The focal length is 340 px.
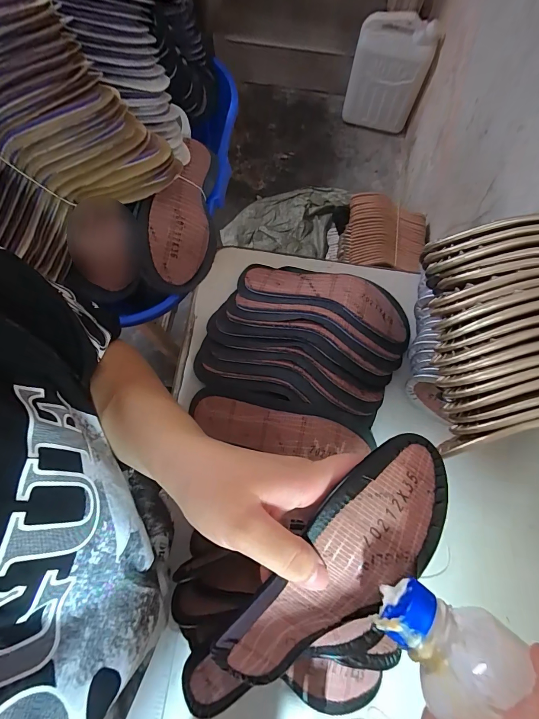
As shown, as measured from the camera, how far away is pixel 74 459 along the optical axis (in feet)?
0.725

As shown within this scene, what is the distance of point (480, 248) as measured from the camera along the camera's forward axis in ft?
0.936

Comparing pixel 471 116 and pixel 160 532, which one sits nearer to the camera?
pixel 160 532

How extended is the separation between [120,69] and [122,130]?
9.4cm

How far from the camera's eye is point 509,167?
66.2 cm

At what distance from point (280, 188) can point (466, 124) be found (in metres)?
0.736

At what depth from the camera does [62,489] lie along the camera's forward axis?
204 mm

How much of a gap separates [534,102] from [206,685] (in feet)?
3.133

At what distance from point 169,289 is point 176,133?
20.2 cm

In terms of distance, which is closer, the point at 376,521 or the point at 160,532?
the point at 376,521

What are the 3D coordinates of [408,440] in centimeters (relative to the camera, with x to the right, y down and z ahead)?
(9.3, 5.4, 22.7)

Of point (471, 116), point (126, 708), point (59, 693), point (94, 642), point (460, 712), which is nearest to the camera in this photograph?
point (460, 712)

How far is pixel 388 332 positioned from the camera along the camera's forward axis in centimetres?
42.2

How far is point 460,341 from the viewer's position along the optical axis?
0.279 meters

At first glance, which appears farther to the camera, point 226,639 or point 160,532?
point 160,532

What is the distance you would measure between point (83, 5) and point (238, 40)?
4.151 feet

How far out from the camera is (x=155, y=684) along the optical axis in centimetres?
37.5

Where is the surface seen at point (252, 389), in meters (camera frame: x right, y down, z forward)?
(-0.020, 0.036, 0.412)

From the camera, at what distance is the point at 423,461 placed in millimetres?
225

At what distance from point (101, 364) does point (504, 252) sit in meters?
0.363

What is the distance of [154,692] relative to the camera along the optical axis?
373mm

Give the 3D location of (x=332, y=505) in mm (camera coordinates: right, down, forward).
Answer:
(38, 87, 203)

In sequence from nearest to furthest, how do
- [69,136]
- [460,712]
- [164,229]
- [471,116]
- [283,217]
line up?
[460,712]
[69,136]
[164,229]
[471,116]
[283,217]
